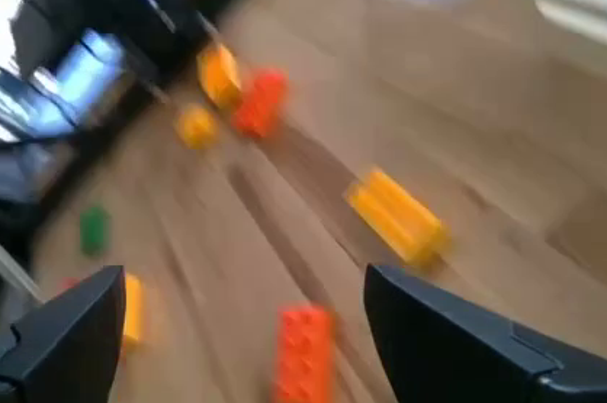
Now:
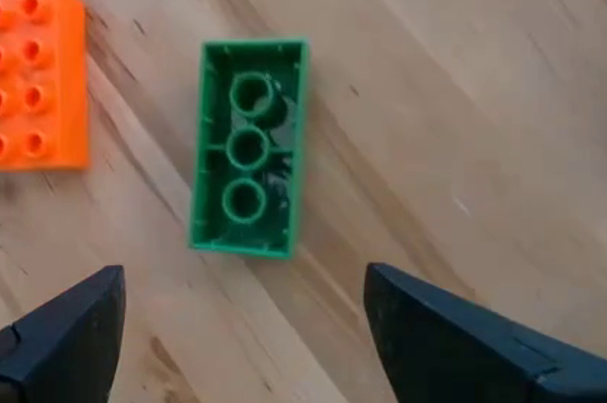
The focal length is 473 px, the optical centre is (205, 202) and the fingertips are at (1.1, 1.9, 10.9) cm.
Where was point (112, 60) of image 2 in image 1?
[348, 346]
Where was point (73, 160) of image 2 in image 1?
out of view
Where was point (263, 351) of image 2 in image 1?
out of view
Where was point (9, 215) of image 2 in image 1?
out of view
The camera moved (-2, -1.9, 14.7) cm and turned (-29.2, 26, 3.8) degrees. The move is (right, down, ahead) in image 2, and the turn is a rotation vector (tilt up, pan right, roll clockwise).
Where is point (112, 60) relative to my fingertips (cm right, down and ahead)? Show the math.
Same point in image 1: (348, 346)
Lens distortion: small, but the shift is too small to rely on once the turn is undone
Depth ≈ 18.2 cm
Right of the camera = (x - centre x) · depth / focal length = (112 - 205) · 18.2 / 473 = -3.6 cm
Down from the camera = (y - centre y) · depth / focal length = (60 - 202) · 18.2 / 473 = -5.5 cm
Offset = (right, down, depth) - fingertips = (-3.6, -5.5, 18.2) - (1.1, 1.9, 10.9) = (-4.7, -7.4, 7.3) cm
Would closing now pinch that exact spot? no
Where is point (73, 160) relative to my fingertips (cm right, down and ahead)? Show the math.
Same point in image 1: out of view, so can't triangulate
Depth ≈ 17.1 cm
Right of the camera = (x - centre x) · depth / focal length = (73 - 205) · 17.1 / 473 = -4.8 cm
Down from the camera = (y - centre y) · depth / focal length = (160 - 202) · 17.1 / 473 = -1.5 cm
Offset = (right, down, depth) - fingertips = (-4.8, -1.5, 17.1) - (1.1, 1.9, 10.9) = (-5.9, -3.4, 6.2) cm
Would closing now pinch that exact spot? no
